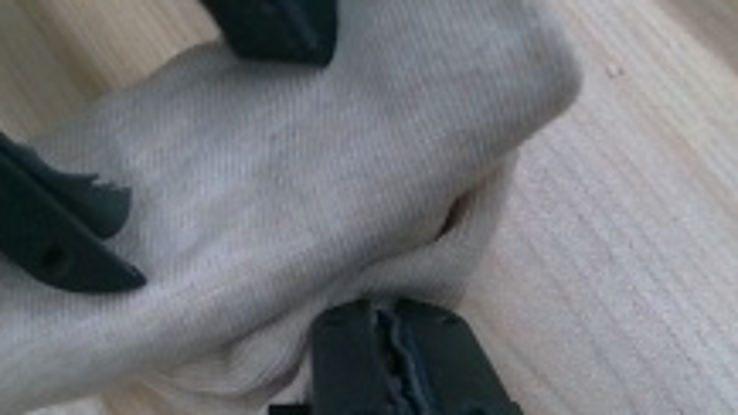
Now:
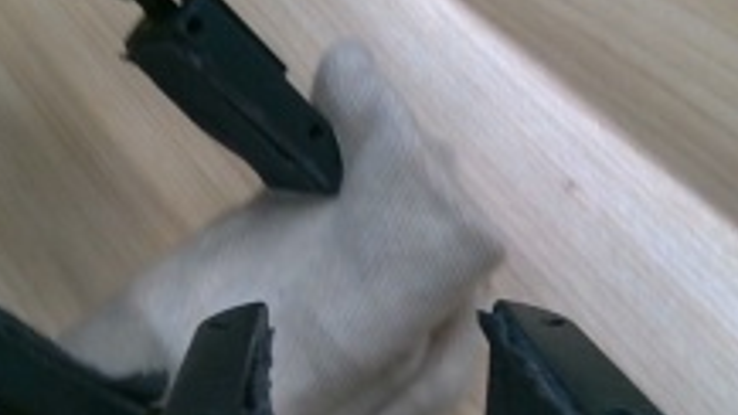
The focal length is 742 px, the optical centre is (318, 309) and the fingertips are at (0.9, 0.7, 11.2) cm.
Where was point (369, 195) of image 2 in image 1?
out of view
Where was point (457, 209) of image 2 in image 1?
[532, 11]
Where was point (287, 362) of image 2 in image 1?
[272, 222]
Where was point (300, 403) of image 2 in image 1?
[288, 274]
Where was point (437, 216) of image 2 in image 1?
[502, 21]
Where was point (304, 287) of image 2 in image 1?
[304, 129]
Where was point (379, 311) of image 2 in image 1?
[409, 154]
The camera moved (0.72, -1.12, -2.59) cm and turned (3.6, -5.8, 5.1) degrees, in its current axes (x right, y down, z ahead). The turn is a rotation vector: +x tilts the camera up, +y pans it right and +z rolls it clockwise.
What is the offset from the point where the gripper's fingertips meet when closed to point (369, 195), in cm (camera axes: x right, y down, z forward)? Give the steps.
In image 1: out of view, so can't triangulate
Depth ≈ 10.8 cm
Right of the camera = (x − centre x) × depth / focal length = (369 − 318) × 10.8 / 742 = 0.7 cm
Down from the camera = (y − centre y) × depth / focal length = (195 − 309) × 10.8 / 742 = -1.7 cm
Offset = (right, down, depth) − fingertips = (0.7, -1.7, 10.8) − (0.9, 0.7, 11.2) = (-0.2, -2.4, -0.4) cm
Would the fingertips close on that exact spot? no
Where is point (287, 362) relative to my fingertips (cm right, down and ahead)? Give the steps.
In image 1: (272, 222)
Lens distortion: small
With the camera's turn undone = (272, 222) rotated by (-3.6, 5.8, -5.1) degrees = (342, 270)
Shift in y = 270 − 362 = -92 px
Pixels from centre = 270 − 309 = -39 px
Depth = (focal length × move down − pixels from centre × move ahead) / shift = (742 × (-1.12) − (-39) × (-2.59)) / (-92) = (-831.04 − 101.01) / (-92) = -932.05 / (-92) = 10.1 cm
Right of the camera = (x − centre x) × depth / focal length = (287 − 318) × 10.1 / 742 = -0.4 cm
Down from the camera = (y − centre y) × depth / focal length = (362 − 309) × 10.1 / 742 = 0.7 cm
Offset = (right, down, depth) − fingertips = (-0.4, 0.7, 10.1) − (0.9, 0.7, 11.2) = (-1.3, 0.0, -1.1) cm
Would the fingertips close on that exact spot? yes
